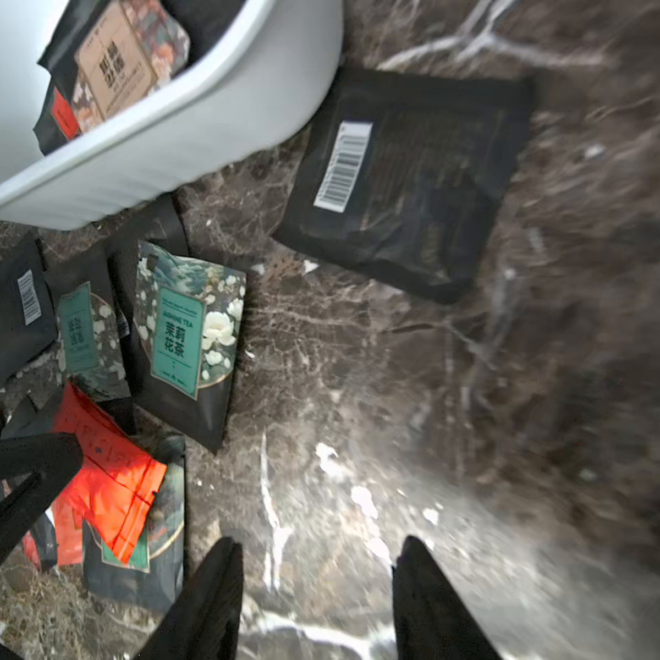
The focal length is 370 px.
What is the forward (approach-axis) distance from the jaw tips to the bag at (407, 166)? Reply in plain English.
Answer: Along where the gripper points, the separation between its tips and the bag at (407, 166) is 0.101 m.
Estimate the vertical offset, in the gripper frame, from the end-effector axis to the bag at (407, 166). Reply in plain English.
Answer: In the gripper frame, the vertical correction needed to align with the bag at (407, 166) is 0.079 m up.
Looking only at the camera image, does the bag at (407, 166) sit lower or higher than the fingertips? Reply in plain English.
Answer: The bag at (407, 166) is higher in the camera image.
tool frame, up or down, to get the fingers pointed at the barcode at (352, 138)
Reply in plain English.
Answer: In the gripper frame, pointing straight at the barcode at (352, 138) requires the gripper to move up.
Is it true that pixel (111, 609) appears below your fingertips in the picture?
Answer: Yes.
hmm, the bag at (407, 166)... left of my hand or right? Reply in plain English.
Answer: In this image, the bag at (407, 166) sits on the gripper's right.
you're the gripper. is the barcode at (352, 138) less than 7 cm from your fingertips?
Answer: no
